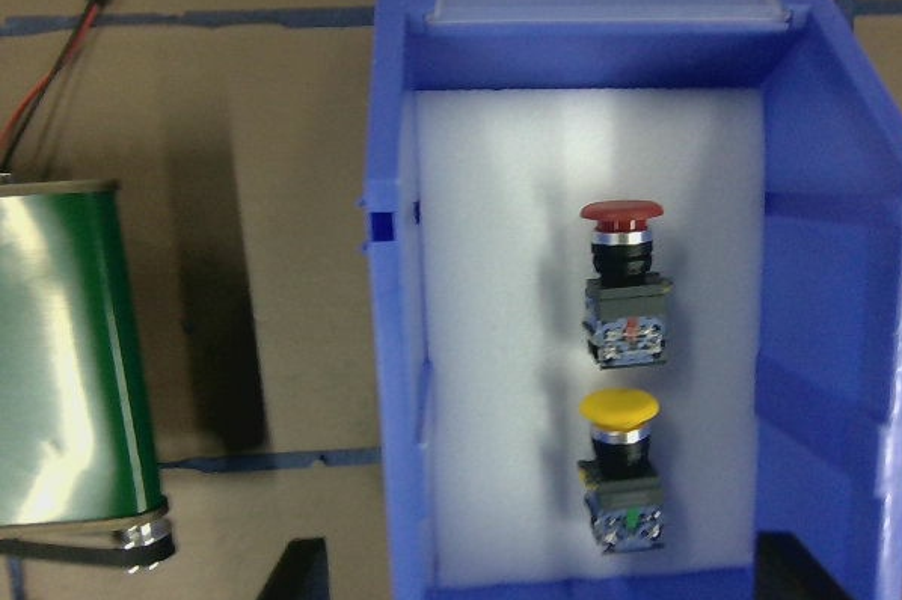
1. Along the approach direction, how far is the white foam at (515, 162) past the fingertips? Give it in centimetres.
Around 19.7 cm.
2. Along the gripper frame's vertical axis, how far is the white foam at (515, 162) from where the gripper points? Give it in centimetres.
Up by 10.4 cm.
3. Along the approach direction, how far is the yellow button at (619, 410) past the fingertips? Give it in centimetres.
Around 18.0 cm.
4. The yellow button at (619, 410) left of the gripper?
No.
